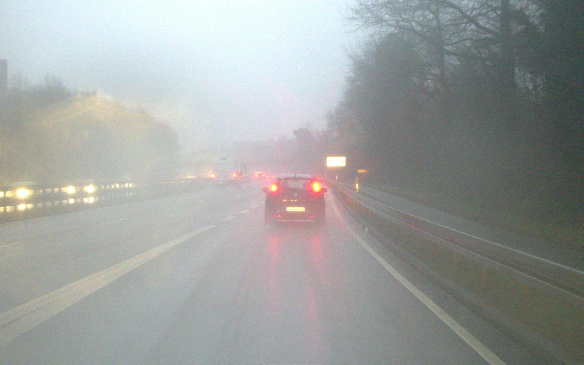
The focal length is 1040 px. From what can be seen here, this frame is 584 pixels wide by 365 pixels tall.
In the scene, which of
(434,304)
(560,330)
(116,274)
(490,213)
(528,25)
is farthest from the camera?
(528,25)

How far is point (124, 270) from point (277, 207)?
11.8m

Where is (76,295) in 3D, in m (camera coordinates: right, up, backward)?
(-2.55, -1.38, -12.42)

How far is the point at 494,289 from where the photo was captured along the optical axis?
12.4 m

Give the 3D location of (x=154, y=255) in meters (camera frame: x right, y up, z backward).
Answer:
(-2.37, -1.33, -18.29)

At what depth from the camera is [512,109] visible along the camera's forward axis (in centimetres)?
5212

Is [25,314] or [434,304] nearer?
[25,314]

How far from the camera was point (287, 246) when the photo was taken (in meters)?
27.2

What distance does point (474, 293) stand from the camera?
12898 millimetres

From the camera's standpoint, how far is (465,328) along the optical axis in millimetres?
10400

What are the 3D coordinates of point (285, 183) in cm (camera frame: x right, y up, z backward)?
(-12, -12, -2739)

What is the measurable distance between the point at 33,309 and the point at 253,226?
1620cm

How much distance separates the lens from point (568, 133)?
3125 centimetres

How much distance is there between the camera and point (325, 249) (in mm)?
27201

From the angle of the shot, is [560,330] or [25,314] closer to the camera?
[560,330]

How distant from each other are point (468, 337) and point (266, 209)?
1777 cm

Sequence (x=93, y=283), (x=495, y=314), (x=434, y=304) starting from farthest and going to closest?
(x=93, y=283) → (x=434, y=304) → (x=495, y=314)

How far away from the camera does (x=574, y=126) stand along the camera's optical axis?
1233 inches

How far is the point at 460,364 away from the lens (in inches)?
329

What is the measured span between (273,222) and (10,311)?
1682cm

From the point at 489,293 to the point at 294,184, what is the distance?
1540 centimetres

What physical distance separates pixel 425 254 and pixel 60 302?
804 cm

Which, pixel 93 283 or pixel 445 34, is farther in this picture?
pixel 445 34
